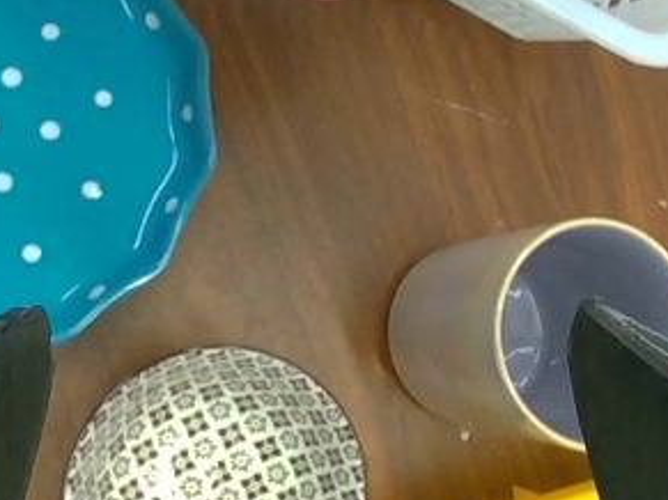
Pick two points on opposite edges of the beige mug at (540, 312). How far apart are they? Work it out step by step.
Physical size ≈ 7.9 cm
Edges: (524, 231), (567, 447)
Size in the image = √((567 − 524)² + (447 − 231)²) = 220 px
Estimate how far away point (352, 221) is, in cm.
43.3
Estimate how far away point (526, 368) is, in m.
0.432
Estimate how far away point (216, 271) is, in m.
0.413
